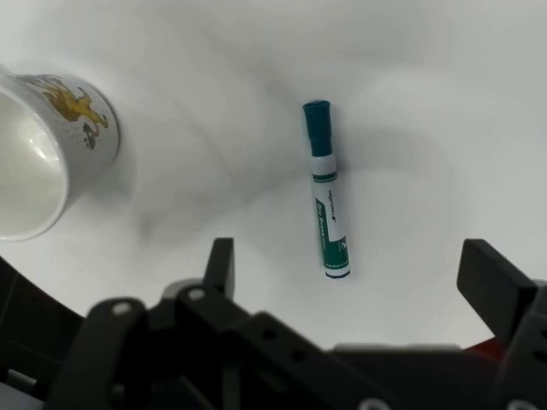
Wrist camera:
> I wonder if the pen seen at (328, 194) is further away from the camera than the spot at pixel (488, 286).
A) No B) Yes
B)
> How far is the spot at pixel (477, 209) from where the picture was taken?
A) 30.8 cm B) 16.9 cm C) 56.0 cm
A)
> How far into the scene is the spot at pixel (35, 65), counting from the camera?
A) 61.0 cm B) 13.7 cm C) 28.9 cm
C)
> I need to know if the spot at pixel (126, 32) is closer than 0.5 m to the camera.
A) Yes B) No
A)
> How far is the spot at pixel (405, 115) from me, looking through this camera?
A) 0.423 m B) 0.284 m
B)
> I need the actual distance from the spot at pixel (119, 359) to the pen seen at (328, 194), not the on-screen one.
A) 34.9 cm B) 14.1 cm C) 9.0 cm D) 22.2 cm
D)
